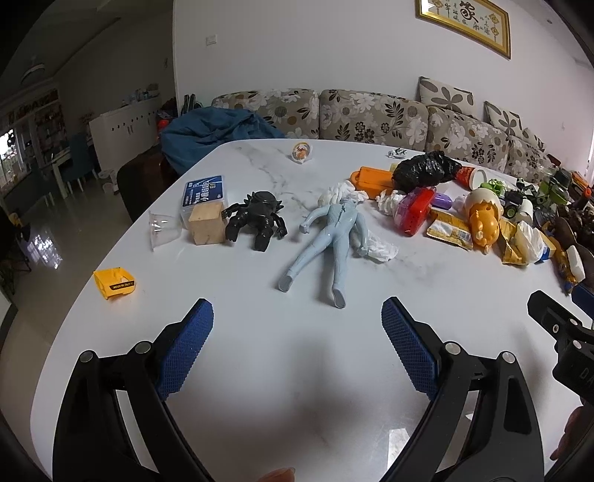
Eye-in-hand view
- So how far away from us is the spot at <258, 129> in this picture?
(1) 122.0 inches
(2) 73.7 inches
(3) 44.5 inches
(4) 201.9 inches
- (3)
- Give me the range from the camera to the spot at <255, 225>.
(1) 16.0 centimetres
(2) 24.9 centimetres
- (2)
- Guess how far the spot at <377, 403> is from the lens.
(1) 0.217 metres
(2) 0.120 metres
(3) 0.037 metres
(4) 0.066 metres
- (2)
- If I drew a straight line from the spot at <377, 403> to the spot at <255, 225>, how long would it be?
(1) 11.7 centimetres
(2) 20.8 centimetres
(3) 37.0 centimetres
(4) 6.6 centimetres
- (2)
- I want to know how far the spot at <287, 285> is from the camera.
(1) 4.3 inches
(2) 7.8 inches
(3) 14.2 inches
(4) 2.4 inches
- (2)
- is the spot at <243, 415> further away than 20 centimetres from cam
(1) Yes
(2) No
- (2)
